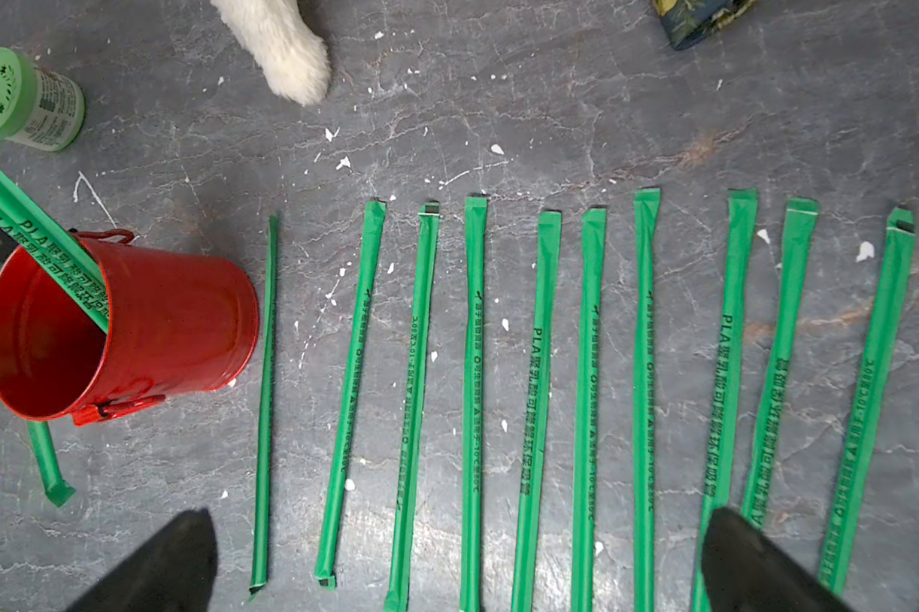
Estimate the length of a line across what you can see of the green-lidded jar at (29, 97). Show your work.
True span ~ 5.9 cm
Endpoints: (7, 139), (45, 70)
Span in pixels = sqrt((45 - 7)**2 + (139 - 70)**2) = 79 px
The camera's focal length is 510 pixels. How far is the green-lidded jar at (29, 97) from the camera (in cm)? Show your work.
Depth = focal length * true span / span in pixels = 510 * 5.9 / 79 = 38.1 cm
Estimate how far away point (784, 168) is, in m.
0.280
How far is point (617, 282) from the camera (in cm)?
29.8
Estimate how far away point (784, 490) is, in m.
0.263
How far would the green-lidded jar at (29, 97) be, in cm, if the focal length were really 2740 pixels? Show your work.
Depth = focal length * true span / span in pixels = 2740 * 5.9 / 79 = 204.6 cm
